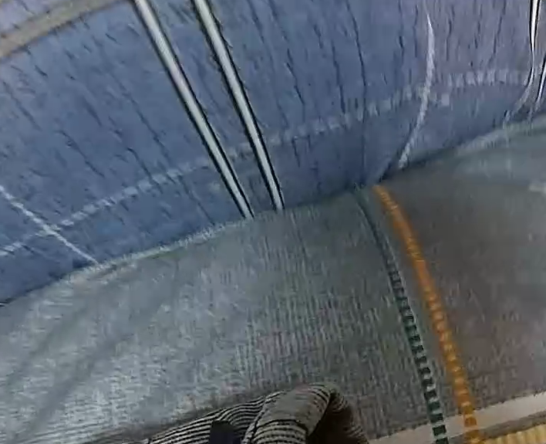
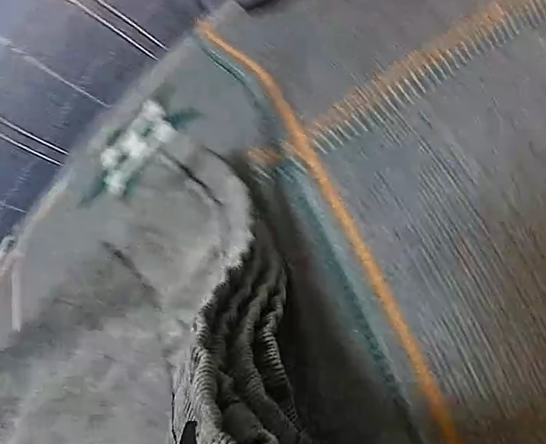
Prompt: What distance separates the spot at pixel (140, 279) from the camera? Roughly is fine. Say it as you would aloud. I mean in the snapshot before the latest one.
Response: one hundred ninety-one millimetres

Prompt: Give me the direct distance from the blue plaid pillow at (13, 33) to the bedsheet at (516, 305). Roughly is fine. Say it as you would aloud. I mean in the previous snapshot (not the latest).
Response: two hundred millimetres

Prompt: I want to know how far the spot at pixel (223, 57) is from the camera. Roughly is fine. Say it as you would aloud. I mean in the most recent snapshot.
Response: three hundred twenty millimetres

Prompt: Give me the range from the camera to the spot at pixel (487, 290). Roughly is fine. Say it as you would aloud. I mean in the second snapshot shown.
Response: one hundred thirty-four millimetres

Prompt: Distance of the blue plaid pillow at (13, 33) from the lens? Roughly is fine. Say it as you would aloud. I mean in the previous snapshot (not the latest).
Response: one hundred thirty-three millimetres

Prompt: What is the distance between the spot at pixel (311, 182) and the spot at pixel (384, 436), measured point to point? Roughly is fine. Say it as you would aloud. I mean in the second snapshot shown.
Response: one hundred nine millimetres

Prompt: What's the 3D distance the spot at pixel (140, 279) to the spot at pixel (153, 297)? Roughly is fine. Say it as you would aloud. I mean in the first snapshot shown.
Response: thirteen millimetres

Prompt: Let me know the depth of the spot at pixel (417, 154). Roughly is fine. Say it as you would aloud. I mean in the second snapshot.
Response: one hundred seventy-six millimetres

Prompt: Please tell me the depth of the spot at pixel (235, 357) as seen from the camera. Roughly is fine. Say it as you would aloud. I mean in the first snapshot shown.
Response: one hundred sixty-one millimetres

